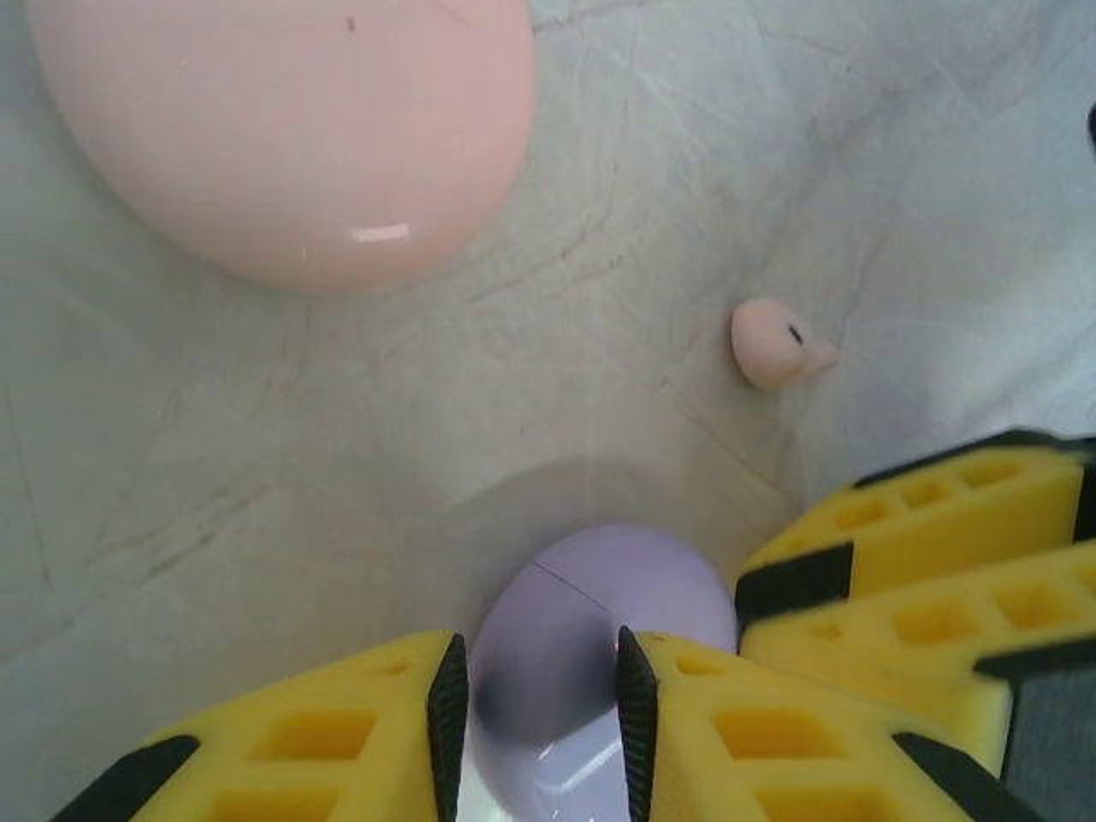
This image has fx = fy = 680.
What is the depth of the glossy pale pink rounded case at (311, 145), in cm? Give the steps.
Real size ≈ 4.5 cm
Edge pixels: (81, 145), (524, 145)
Apparent size = 524 - 81 = 443 px
Depth = focal length · real size / apparent size = 680 · 4.5 / 443 = 6.9 cm
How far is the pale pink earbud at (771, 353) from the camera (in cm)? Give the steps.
Real size ≈ 1.5 cm
Edge pixels: (749, 381), (800, 318)
Apparent size = √((800 - 749)² + (381 - 318)²) = 81 px
Depth = focal length · real size / apparent size = 680 · 1.5 / 81 = 12.6 cm
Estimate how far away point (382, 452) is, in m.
0.093
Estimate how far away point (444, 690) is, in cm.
7.8
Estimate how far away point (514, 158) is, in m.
0.079
